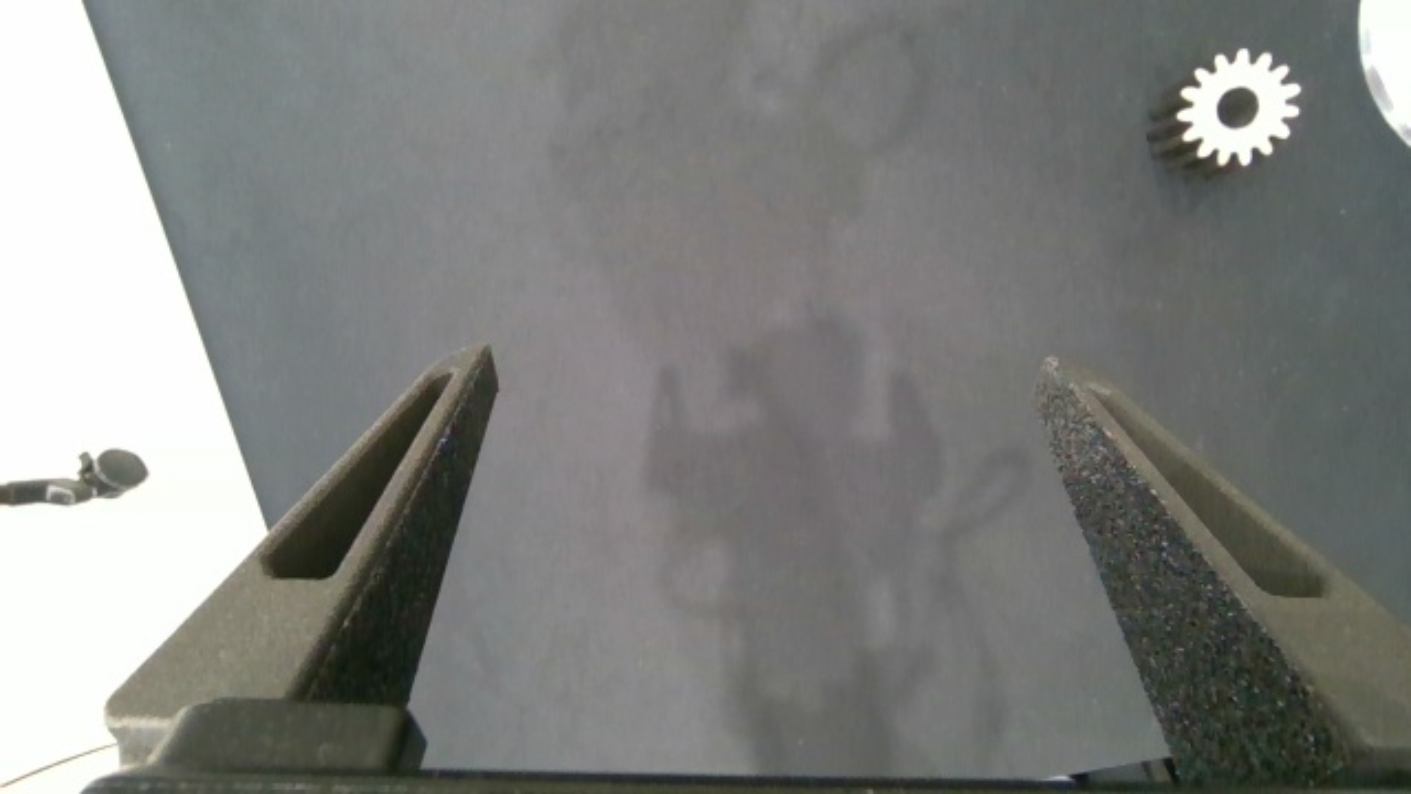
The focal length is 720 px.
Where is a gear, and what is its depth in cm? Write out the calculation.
Pixel: (1222, 117)
Opposite edges: (1192, 82), (1265, 155)
Apparent size = √((1265 - 1192)² + (155 - 82)²) = 103 px
Physical size ≈ 4.0 cm
Distance = focal length · physical size / apparent size = 720 · 4.0 / 103 = 28.0 cm
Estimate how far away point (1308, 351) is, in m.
0.300
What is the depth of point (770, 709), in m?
0.348
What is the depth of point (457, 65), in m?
0.324
